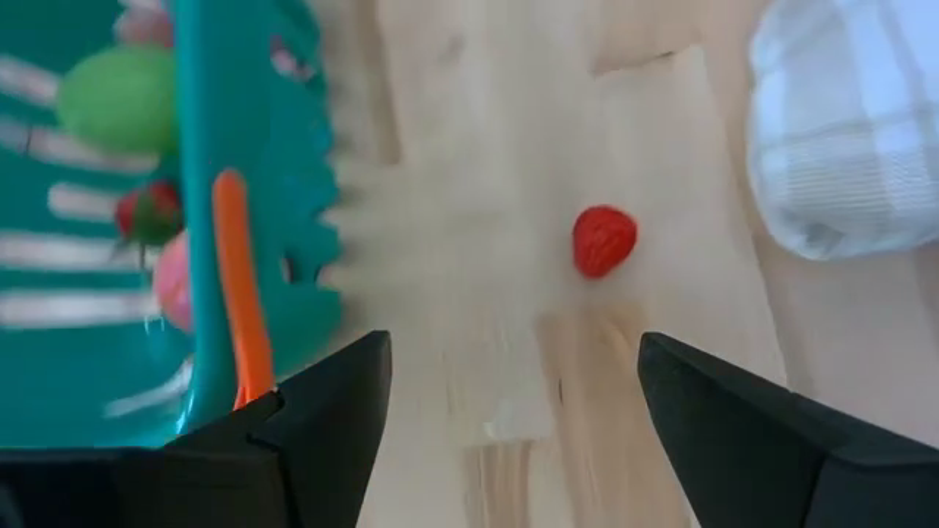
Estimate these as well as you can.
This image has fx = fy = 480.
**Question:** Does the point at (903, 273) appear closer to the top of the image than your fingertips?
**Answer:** Yes.

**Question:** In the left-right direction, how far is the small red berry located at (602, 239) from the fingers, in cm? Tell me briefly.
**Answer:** Approximately 4.0 cm to the right.

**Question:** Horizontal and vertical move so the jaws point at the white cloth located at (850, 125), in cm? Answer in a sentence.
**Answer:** Go 9.8 cm to the right and 4.8 cm up.

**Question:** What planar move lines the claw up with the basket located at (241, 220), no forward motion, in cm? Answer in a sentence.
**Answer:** Move the gripper 7.7 cm to the left and 2.2 cm up.

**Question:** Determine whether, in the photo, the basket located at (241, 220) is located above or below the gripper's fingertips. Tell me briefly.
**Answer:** In the photo, the basket located at (241, 220) is above the gripper's fingertips.

